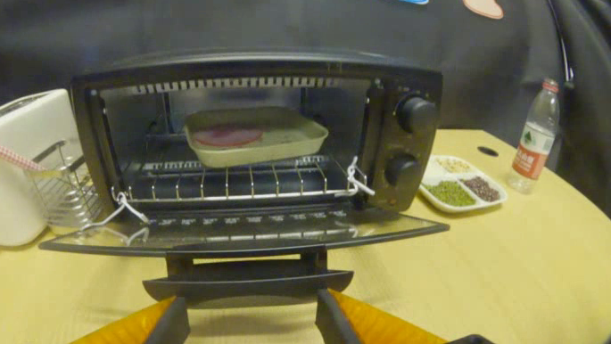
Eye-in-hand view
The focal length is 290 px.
- Can you tell how much farther the camera is from the spot at <70, 69> than from the spot at <216, 292>? Give it in meters. Number only.
= 0.283
- camera to the spot at <295, 336> distance pls
Give it in meters. Number only.
= 0.198
- Judging from the image, how far is the spot at <70, 69> from the spot at <78, 274>? Give it in meters. Number only.
= 0.498
- In terms of depth, which comes first from the camera: the spot at <166, 45> or the spot at <78, 274>?
= spot at <78, 274>
- Camera-to-spot at <177, 99> range? Give it in meters. Number only.
= 0.463
- Depth estimate for the spot at <152, 9>, please. Give it in meters. Number only.
= 0.420
- Judging from the image, how far is the spot at <152, 9> from the spot at <166, 45>? Give it in meters. Number only.
= 0.097
